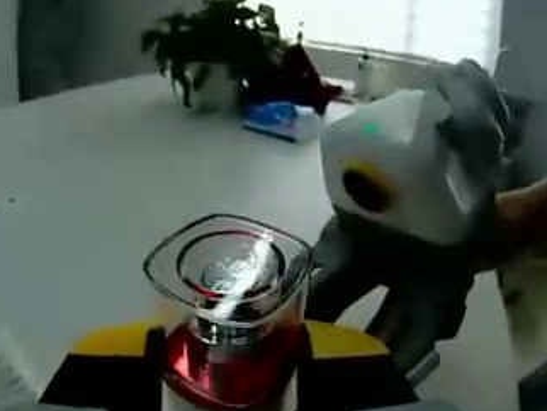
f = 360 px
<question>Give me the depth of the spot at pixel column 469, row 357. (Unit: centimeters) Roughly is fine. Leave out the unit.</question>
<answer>26</answer>
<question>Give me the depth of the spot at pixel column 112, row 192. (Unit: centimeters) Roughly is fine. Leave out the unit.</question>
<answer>45</answer>
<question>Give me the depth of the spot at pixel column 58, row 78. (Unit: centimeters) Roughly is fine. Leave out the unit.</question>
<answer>269</answer>
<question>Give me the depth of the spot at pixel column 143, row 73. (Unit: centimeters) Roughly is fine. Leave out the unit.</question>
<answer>254</answer>
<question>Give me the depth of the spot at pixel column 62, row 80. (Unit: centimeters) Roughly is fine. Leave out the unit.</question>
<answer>270</answer>
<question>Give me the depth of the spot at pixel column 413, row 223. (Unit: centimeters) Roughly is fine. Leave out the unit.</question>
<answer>13</answer>
